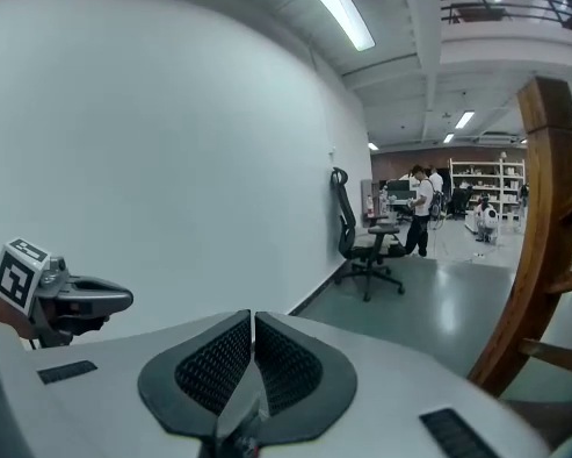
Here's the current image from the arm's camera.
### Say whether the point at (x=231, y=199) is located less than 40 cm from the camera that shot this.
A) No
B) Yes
A)

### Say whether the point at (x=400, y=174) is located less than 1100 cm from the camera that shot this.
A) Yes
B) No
A)

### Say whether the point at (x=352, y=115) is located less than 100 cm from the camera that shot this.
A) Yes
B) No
B)

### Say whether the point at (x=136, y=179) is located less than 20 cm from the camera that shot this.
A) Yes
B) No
B)

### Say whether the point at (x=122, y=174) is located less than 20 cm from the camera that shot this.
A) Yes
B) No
B)

